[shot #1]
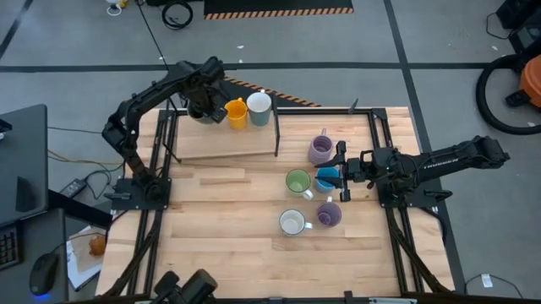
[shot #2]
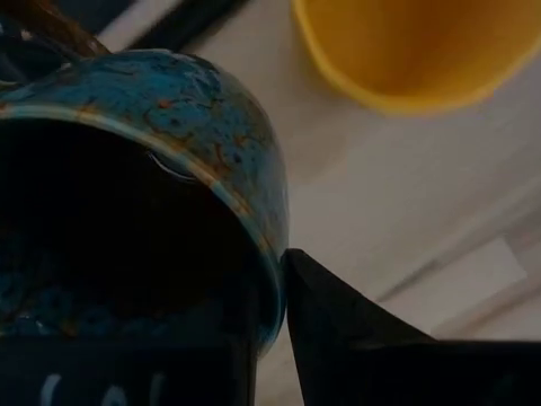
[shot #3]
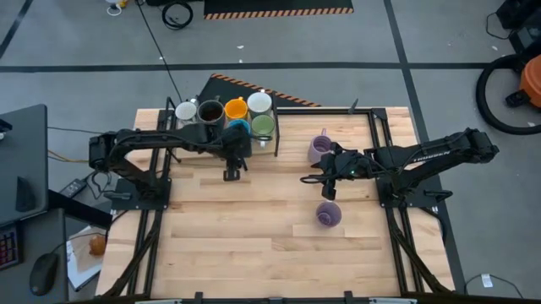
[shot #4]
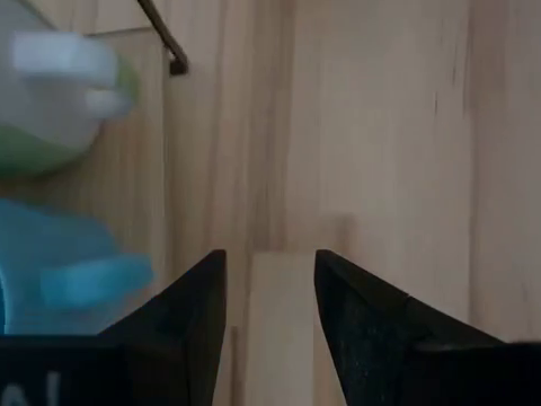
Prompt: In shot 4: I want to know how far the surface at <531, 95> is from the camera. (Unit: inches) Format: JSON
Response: {"estimate_in": 9.4}

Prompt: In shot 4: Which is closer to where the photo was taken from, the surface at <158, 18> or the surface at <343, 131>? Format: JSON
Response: {"estimate": "surface at <158, 18>"}

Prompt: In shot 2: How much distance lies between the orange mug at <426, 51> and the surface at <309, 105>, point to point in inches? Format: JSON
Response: {"estimate_in": 2.7}

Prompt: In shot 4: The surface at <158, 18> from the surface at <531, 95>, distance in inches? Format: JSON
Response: {"estimate_in": 9.0}

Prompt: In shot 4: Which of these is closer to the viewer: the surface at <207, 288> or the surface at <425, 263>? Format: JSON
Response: {"estimate": "surface at <207, 288>"}

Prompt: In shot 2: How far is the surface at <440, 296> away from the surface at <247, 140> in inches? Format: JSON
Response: {"estimate_in": 10.4}

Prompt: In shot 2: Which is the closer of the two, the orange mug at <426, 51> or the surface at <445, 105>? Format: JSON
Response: {"estimate": "surface at <445, 105>"}

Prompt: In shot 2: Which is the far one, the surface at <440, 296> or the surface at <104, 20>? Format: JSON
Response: {"estimate": "surface at <440, 296>"}

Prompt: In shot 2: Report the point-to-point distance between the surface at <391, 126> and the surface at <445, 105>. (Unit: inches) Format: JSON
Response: {"estimate_in": 3.9}

